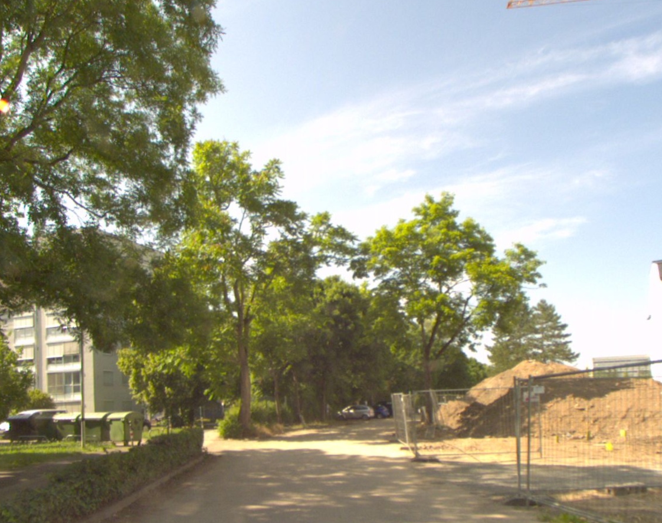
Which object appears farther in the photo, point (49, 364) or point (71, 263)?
point (49, 364)

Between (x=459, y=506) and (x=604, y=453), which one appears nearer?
(x=459, y=506)

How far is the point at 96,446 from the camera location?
19.0 metres

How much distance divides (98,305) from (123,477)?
9.26 ft

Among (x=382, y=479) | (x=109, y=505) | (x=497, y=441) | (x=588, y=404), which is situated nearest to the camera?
(x=109, y=505)

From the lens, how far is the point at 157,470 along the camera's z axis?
33.2 ft

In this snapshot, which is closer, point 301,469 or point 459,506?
point 459,506

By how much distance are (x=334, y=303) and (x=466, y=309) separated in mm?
12981

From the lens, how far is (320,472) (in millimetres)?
13087

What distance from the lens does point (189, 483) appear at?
1109 centimetres

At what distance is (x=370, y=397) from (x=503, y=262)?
4010 cm

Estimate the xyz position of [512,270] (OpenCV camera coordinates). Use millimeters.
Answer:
(8228, 530, 25819)

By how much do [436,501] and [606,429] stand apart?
14.0m

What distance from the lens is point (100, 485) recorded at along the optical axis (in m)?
7.21

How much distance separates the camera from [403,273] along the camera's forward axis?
27.7 meters

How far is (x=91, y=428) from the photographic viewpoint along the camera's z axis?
21.2m

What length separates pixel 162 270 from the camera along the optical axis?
1198 cm

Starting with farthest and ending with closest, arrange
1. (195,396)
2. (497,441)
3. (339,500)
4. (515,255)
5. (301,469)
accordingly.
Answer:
(195,396) → (515,255) → (497,441) → (301,469) → (339,500)

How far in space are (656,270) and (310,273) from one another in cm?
7196

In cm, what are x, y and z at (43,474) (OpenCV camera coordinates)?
(-663, 479, 1122)

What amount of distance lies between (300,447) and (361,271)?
10.6 m

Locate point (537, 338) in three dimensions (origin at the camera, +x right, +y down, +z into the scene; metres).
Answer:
(30.30, 11.49, 80.97)

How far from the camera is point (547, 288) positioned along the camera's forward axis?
83.0ft
